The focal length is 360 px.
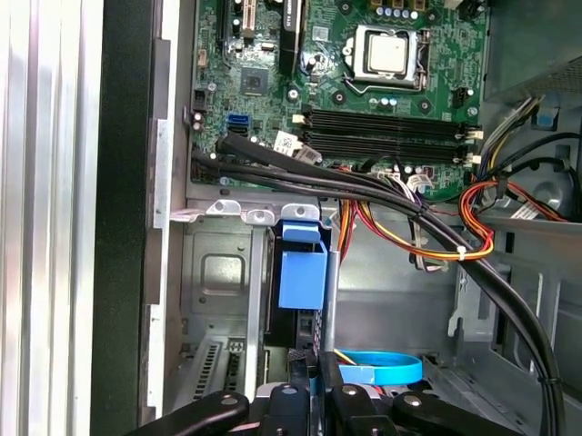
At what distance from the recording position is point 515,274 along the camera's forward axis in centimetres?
26.2

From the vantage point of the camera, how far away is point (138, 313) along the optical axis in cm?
14.2

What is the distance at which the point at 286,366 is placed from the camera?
0.556 feet

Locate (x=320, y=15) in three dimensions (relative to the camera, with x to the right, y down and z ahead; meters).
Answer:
(0.024, -0.171, 0.295)

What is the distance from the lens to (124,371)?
5.61 inches

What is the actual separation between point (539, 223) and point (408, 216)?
82 millimetres

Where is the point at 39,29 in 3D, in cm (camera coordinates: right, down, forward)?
(-20.6, -15.8, 29.2)

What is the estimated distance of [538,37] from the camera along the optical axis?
260 millimetres

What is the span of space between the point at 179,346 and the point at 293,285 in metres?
0.168

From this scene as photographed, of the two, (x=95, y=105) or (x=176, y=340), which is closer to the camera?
(x=176, y=340)

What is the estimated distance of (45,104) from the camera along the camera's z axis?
29.6cm

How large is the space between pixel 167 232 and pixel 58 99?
0.759ft

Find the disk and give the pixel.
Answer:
(300, 301)

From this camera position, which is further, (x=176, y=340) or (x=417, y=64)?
(x=417, y=64)

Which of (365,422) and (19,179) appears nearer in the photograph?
(365,422)

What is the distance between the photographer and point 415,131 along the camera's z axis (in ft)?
0.990

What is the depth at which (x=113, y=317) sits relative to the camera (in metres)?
0.141

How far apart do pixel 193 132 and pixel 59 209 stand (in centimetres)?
13.2
